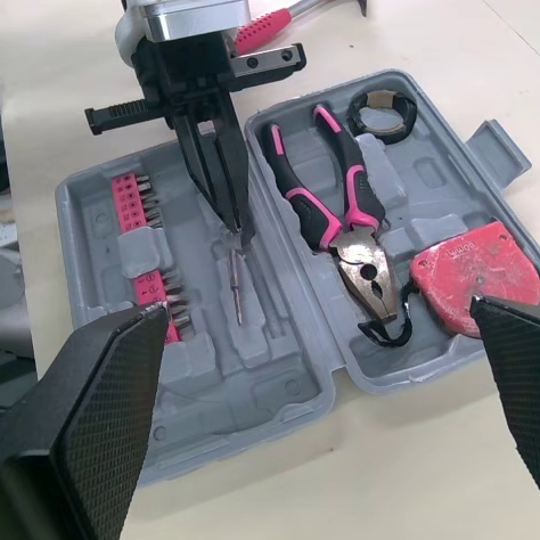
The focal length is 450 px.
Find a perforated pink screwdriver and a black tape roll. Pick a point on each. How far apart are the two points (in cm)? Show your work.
Perforated pink screwdriver: pixel (261, 29), depth ≈ 34.5 cm
Black tape roll: pixel (383, 99), depth ≈ 29.8 cm
Offset across the image ≈ 11.2 cm
Depth offset = 34.5 − 29.8 = 4.7 cm
Straight-line distance = √(offset across the image² + depth offset²) = √(11.2² + 4.7²) = 12.1 cm
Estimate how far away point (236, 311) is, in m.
0.232
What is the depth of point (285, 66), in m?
0.233
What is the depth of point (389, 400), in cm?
21.5
